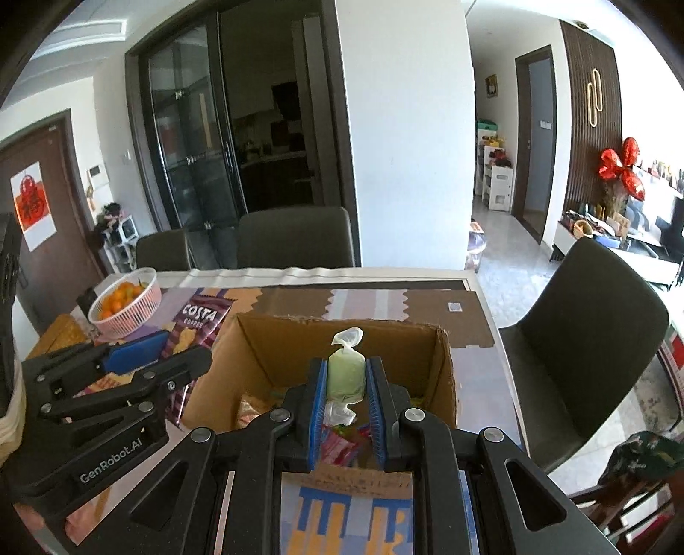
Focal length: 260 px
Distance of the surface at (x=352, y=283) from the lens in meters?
About 0.60 m.
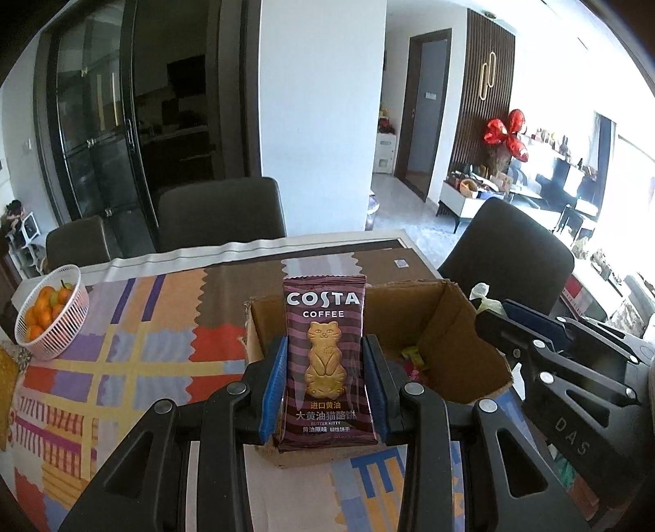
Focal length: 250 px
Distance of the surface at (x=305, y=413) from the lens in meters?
About 0.10 m.
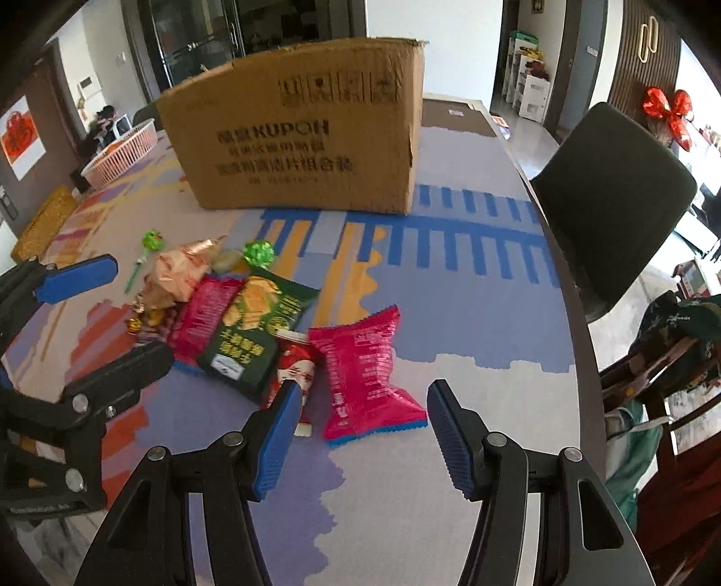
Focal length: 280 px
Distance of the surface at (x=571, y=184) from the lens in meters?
About 0.49 m.
